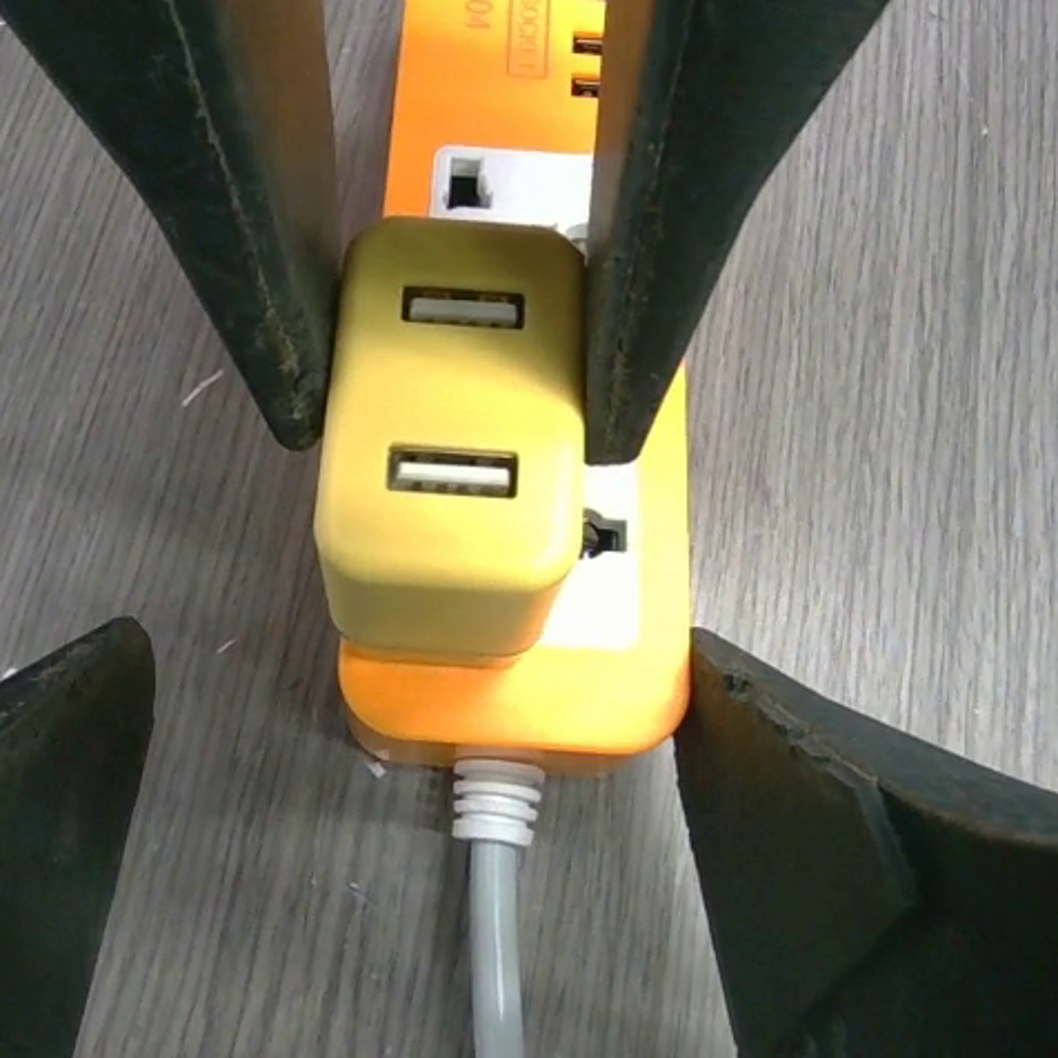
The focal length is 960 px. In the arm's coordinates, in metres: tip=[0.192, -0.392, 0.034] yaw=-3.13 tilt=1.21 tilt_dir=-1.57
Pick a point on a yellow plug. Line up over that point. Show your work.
Yellow plug: pixel (447, 514)
Where the gripper would land: (408, 646)
Offset right in the picture: about 0.003 m
Offset up in the picture: about -0.002 m
Picture right, in the arm's axes = (cos(yaw), sin(yaw)) = (cos(-3.13), sin(-3.13)) = (-1.000, -0.012)
Picture up, in the arm's axes = (-sin(yaw), cos(yaw)) = (0.012, -1.000)
Move = offset right * picture right + offset up * picture up = 0.003 * (-1.000, -0.012) + (-0.002) * (0.012, -1.000) = (-0.003, 0.002) m
New position = tip + move = (0.192, -0.392) + (-0.003, 0.002) = (0.189, -0.390) m
Length of the move = sqrt((-0.003)^2 + 0.002^2) = 0.004 m
Lined up already (within 0.02 m)? 0.004 < 0.02, so yes
